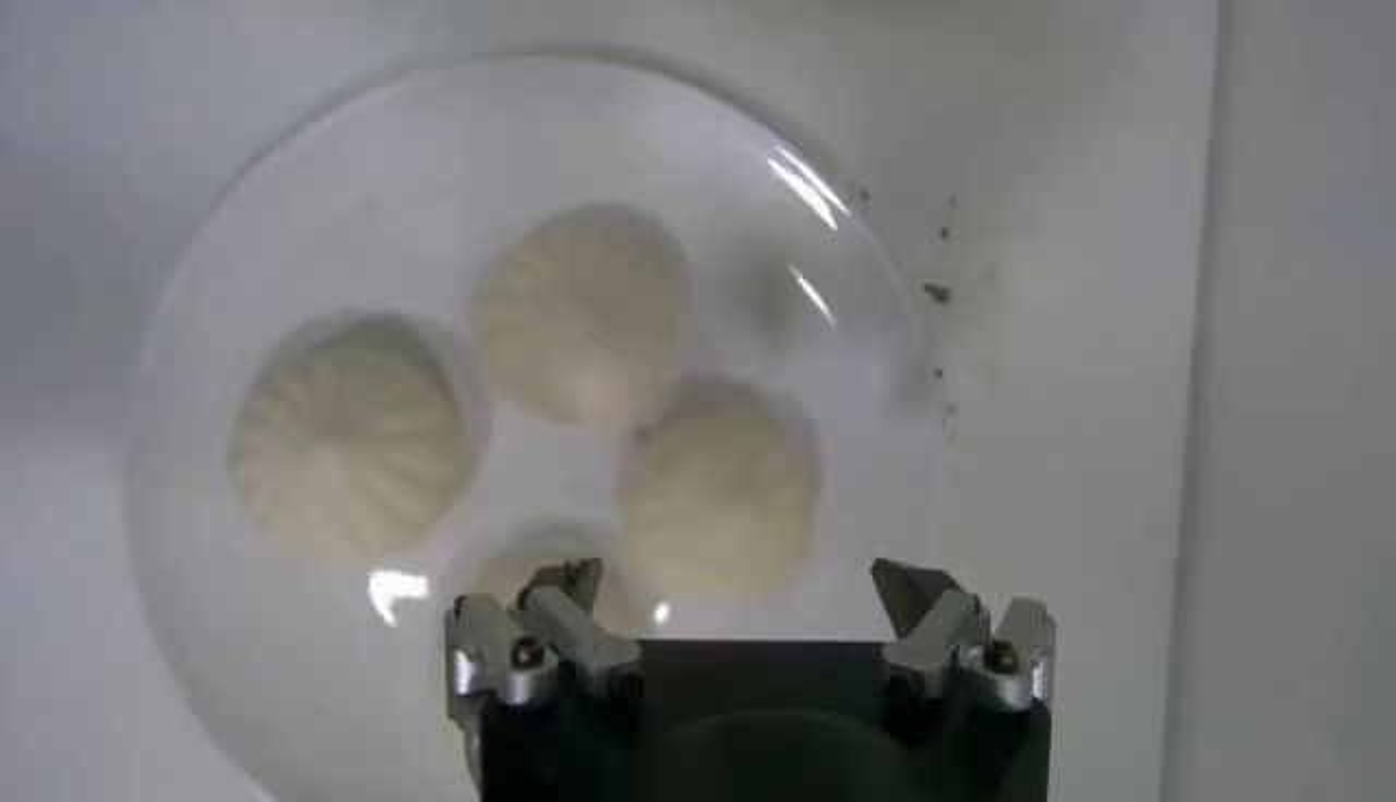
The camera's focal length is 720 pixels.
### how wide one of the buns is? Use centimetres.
8.9

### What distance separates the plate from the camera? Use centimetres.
26.9

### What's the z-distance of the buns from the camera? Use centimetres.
30.1

